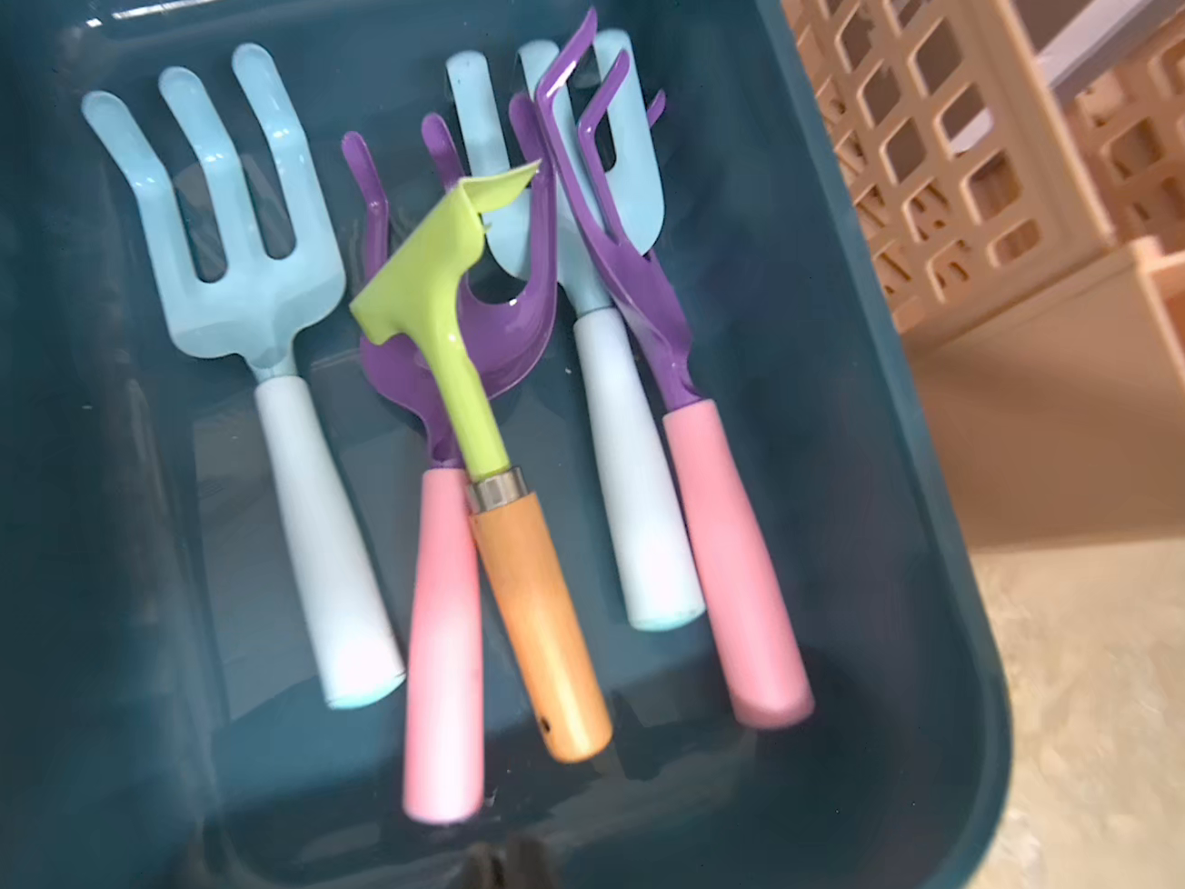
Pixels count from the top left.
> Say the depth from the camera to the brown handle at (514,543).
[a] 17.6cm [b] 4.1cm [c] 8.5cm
[a] 17.6cm
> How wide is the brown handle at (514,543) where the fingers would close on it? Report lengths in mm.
20mm
